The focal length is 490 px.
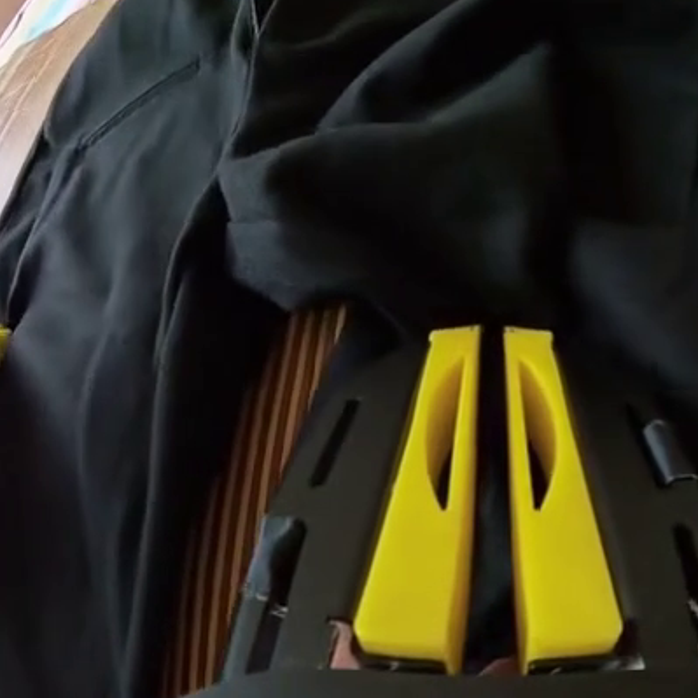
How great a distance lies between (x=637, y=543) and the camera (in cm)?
6.2

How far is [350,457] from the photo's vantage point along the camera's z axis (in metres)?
0.088

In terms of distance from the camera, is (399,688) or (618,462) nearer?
(399,688)

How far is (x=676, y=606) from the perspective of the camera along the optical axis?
0.172 feet

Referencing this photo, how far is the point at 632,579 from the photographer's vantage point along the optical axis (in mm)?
58

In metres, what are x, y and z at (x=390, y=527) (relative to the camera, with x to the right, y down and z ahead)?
(0.006, 0.028, 0.075)

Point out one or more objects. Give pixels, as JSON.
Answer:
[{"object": "pants", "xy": [483, 90]}]

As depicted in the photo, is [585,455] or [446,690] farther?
[585,455]

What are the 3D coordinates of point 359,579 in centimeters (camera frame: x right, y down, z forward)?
(0.0, 3.4, 6.8)

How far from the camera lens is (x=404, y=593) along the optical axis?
65 millimetres

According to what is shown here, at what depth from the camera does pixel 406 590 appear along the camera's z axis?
0.065 m

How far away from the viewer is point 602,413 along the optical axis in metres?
0.085

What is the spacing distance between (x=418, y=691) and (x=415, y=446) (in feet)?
0.150

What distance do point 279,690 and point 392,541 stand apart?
2.9cm

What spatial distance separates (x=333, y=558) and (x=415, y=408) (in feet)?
0.116

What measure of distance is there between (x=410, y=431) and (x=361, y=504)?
18 millimetres

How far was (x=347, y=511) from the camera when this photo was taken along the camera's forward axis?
78 millimetres
